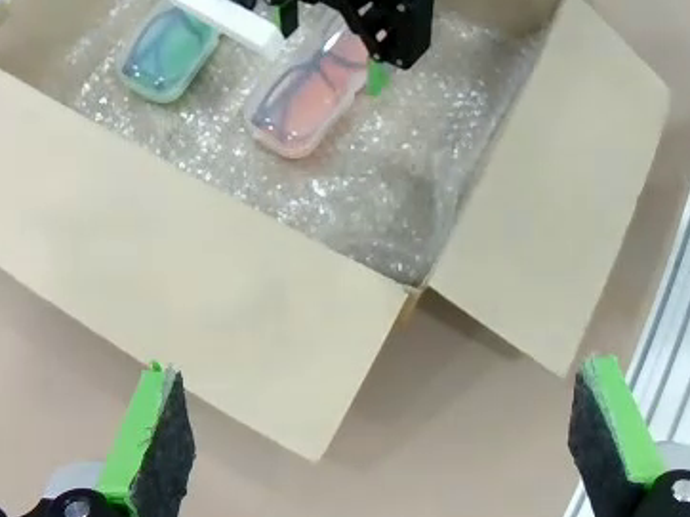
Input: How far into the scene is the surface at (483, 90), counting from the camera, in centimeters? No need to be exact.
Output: Roughly 53 centimeters from the viewpoint.
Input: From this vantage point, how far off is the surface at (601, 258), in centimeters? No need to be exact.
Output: That's 44 centimeters.
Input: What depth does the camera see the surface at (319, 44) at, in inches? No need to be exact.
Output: Approximately 21 inches.
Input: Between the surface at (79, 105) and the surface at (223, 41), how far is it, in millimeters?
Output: approx 131 millimeters
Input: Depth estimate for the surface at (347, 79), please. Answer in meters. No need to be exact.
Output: The surface at (347, 79) sits about 0.52 meters away.
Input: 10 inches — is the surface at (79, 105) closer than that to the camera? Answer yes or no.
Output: no
